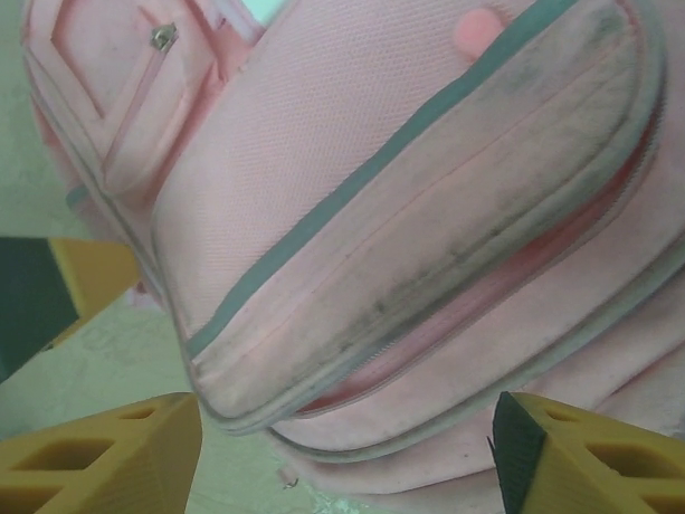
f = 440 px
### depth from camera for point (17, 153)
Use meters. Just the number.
0.463

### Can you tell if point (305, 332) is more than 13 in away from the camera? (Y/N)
N

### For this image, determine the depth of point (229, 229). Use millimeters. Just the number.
203

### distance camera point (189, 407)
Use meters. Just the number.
0.090

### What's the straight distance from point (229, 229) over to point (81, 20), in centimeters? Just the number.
17.5

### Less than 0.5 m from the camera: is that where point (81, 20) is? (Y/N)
Y

